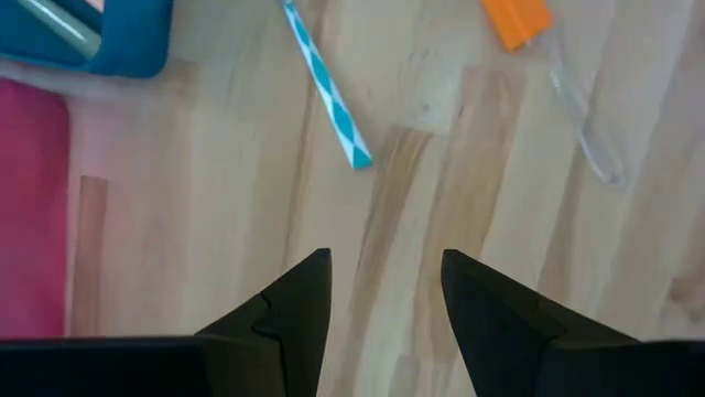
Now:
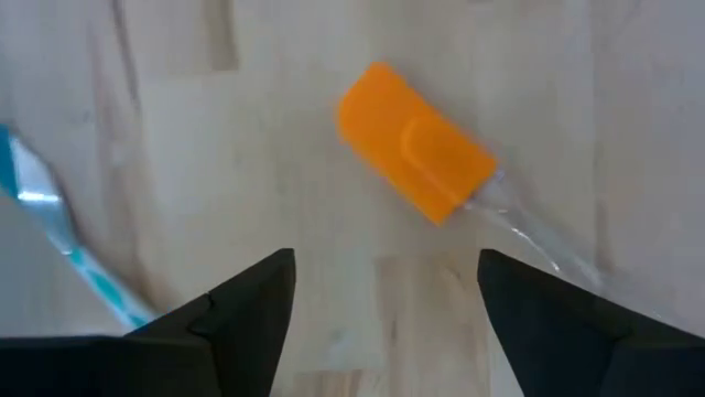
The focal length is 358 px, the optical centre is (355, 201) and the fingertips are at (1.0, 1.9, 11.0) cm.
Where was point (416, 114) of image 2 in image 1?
out of view
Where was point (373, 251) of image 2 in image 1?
[464, 59]
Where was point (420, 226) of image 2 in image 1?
[497, 50]
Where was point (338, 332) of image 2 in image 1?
[427, 106]
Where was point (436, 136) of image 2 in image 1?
out of view
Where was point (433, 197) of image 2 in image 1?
[512, 29]
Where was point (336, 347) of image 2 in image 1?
[422, 116]
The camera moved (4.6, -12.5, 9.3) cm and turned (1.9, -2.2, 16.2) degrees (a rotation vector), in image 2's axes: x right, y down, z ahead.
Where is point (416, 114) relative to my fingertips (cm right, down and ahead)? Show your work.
Match in image 1: out of view, so can't triangulate
Depth by eye ≈ 12.9 cm
Right of the camera = (x - centre x) × depth / focal length = (416 - 355) × 12.9 / 358 = 2.2 cm
Down from the camera = (y - centre y) × depth / focal length = (114 - 201) × 12.9 / 358 = -3.1 cm
Offset = (right, down, depth) - fingertips = (2.2, -3.1, 12.9) - (1.0, 1.9, 11.0) = (1.2, -5.0, 1.9) cm
Would the fingertips close on that exact spot? no
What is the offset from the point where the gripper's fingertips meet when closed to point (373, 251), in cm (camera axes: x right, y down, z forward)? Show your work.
Match in image 1: (464, 59)
Lens distortion: small
Without the rotation = (464, 59) rotated by (-1.9, 2.2, -16.2) degrees = (435, 45)
Disparity in y = 45 - 251 = -206 px
Pixels from centre = 45 - 201 = -156 px
Depth = (focal length × move down - pixels from centre × move ahead) / disparity = (358 × (-12.5) - (-156) × 9.3) / (-206) = (-4475 - (-1450.8)) / (-206) = -3024.2 / (-206) = 14.7 cm
Right of the camera = (x - centre x) × depth / focal length = (373 - 355) × 14.7 / 358 = 0.7 cm
Down from the camera = (y - centre y) × depth / focal length = (251 - 201) × 14.7 / 358 = 2.1 cm
Offset = (right, down, depth) - fingertips = (0.7, 2.1, 14.7) - (1.0, 1.9, 11.0) = (-0.3, 0.2, 3.7) cm
Would the fingertips close on that exact spot? no
